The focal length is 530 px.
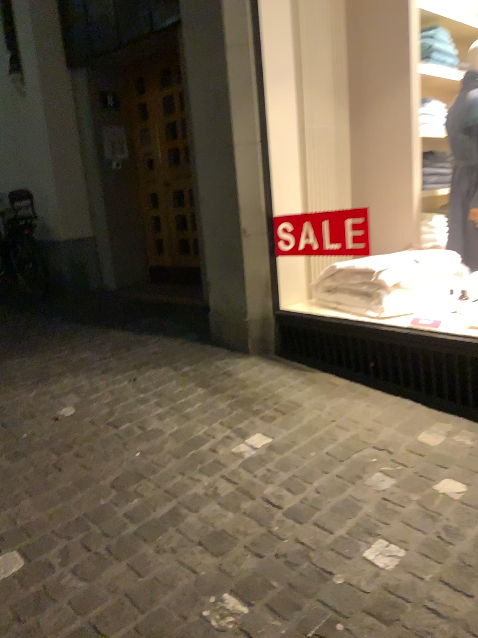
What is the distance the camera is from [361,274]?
3.00 metres

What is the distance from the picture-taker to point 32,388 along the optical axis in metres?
3.14

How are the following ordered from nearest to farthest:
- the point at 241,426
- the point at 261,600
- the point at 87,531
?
the point at 261,600, the point at 87,531, the point at 241,426

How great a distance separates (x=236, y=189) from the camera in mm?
3240

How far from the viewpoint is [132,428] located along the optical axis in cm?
259

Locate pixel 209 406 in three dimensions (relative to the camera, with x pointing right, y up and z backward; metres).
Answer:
(-0.15, -0.49, -2.77)

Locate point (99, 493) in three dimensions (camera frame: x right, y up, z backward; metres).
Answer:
(-0.54, -0.71, -2.07)

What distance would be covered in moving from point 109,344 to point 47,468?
1.65 m

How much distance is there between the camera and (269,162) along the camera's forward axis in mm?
3252

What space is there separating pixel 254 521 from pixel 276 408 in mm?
880

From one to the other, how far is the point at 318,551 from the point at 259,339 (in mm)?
1804

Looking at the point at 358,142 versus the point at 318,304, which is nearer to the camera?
the point at 318,304

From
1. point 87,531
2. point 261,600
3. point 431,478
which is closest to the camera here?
point 261,600

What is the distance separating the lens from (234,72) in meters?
3.09

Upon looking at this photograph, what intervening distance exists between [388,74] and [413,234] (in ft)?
3.58

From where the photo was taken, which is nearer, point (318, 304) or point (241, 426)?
point (241, 426)

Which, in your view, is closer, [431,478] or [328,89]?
[431,478]

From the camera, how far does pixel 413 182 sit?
3.65m

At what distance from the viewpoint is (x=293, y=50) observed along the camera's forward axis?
3.33 metres

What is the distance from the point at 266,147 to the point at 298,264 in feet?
2.45

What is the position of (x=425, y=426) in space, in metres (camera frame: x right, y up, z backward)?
(0.86, -0.52, -2.44)

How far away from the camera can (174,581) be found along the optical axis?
1.61 meters

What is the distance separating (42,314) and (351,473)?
361 cm
